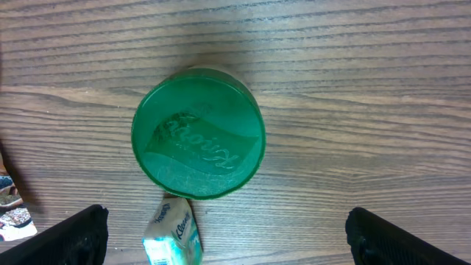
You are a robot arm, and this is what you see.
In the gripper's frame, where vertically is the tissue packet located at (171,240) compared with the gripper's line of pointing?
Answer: 7.4 centimetres down
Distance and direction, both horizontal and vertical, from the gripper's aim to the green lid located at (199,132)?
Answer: 1.6 centimetres to the left, then 2.3 centimetres up
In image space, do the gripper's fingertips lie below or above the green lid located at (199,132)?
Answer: below
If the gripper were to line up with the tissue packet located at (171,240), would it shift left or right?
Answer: left
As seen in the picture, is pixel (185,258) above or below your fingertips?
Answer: below
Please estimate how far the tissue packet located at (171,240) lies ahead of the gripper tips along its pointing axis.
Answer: approx. 5.3 centimetres
